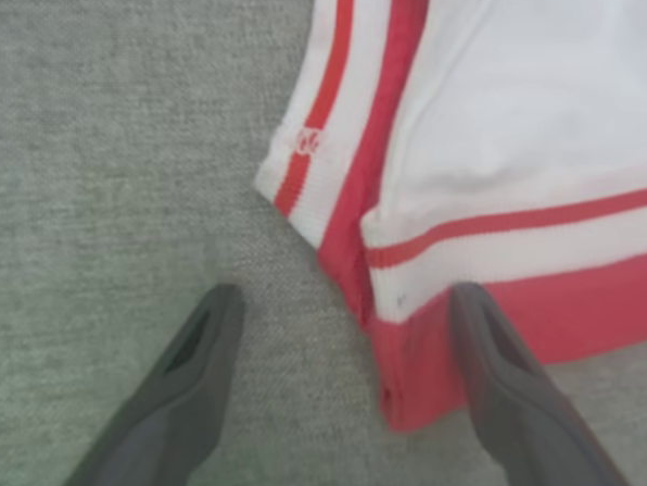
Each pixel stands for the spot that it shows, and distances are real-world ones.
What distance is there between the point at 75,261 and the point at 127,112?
1.17 inches

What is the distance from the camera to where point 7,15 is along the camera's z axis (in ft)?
0.349

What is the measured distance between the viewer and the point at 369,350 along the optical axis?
105 millimetres

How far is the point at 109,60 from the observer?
10.7 cm

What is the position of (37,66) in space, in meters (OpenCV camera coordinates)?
(-0.054, -0.033, 0.105)

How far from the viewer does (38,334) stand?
3.88 inches

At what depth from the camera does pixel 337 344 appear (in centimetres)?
10.4

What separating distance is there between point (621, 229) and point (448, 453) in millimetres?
61

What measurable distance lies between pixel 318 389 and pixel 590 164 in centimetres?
7.4

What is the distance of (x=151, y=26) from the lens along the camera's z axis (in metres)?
0.109

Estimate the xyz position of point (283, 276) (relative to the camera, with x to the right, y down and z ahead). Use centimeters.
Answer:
(-0.8, 0.6, 10.4)

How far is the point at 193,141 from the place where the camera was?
10.6 centimetres

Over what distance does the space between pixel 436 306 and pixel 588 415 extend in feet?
0.141

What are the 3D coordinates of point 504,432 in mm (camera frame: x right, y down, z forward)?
(26, 28, 75)

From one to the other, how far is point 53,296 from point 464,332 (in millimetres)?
74

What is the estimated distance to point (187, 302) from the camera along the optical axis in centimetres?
10.2

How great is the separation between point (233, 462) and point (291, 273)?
0.122 ft

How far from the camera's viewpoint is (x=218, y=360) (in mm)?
88
